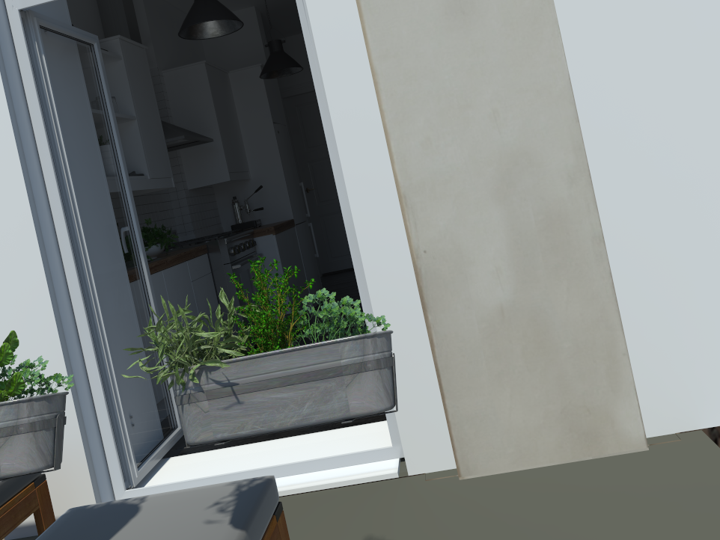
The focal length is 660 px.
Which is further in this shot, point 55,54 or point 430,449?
point 55,54

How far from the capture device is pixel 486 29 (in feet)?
7.01

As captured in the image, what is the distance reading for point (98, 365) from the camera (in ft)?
9.01

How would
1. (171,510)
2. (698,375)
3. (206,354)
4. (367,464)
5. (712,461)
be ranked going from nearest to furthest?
(206,354) < (171,510) < (712,461) < (698,375) < (367,464)

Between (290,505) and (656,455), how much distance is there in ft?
4.15

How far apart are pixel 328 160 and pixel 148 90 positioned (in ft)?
13.1

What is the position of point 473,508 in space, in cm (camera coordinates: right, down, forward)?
(36, 75, 218)

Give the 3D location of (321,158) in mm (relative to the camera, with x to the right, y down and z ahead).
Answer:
(-496, -1439, 8386)

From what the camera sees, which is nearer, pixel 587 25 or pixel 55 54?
pixel 587 25

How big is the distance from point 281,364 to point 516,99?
130 centimetres

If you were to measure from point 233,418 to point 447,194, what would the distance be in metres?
1.17

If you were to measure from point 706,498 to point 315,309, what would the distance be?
15.0ft

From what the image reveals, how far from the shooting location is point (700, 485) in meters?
2.03

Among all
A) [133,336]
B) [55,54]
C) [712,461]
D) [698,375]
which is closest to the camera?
[712,461]

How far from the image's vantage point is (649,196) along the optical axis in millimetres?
2253

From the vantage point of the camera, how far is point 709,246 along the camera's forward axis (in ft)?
7.41

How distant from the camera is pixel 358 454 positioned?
104 inches

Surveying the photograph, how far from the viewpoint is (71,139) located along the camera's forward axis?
10226 mm

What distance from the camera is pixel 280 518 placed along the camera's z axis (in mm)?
1806

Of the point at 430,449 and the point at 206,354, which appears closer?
the point at 206,354

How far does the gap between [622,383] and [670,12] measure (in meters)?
1.26

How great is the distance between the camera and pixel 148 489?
109 inches

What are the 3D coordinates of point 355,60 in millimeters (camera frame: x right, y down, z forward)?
(-14, -748, 2287)
